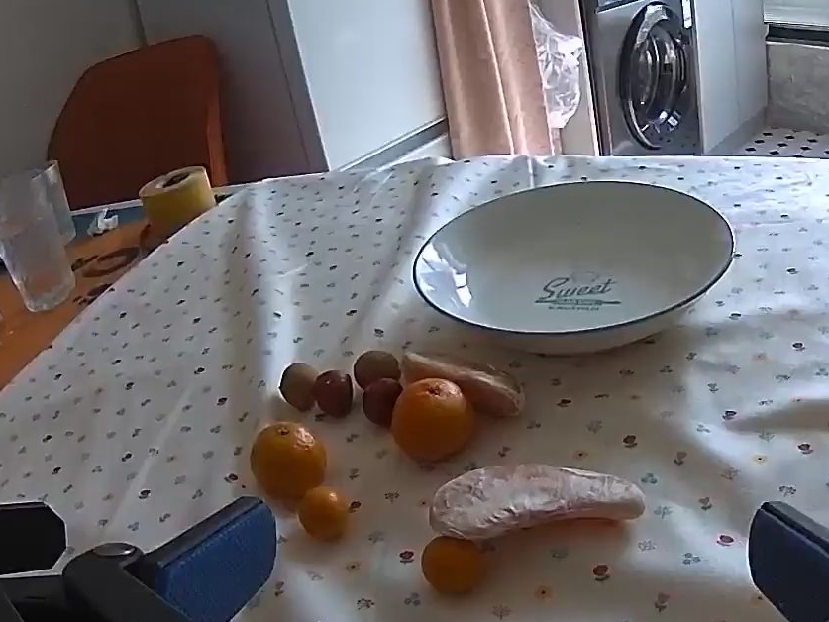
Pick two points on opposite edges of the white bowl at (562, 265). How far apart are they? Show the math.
Actual size ≈ 20.2 cm
Opposite edges: (413, 273), (729, 263)
Size in the image = √((729 - 413)² + (273 - 263)²) = 316 px
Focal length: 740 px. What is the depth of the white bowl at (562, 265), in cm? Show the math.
Distance from the camera = focal length × actual size / size in the image = 740 × 20.2 / 316 = 47.3 cm
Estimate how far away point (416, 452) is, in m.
0.371
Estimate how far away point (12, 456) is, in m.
0.432
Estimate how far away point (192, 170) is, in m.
0.769
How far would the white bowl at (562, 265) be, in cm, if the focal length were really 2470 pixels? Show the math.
Distance from the camera = focal length × actual size / size in the image = 2470 × 20.2 / 316 = 157.9 cm
